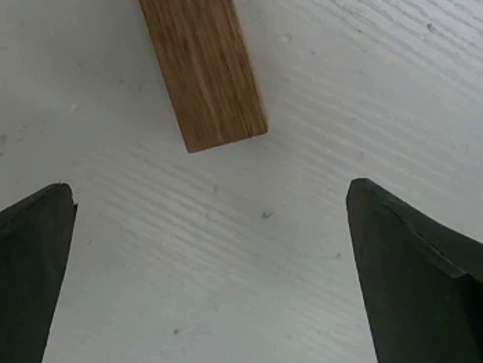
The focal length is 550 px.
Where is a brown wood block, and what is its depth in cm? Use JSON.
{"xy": [188, 7], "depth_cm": 17.8}
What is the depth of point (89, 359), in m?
0.228
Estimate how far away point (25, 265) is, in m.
0.114
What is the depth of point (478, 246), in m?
0.095
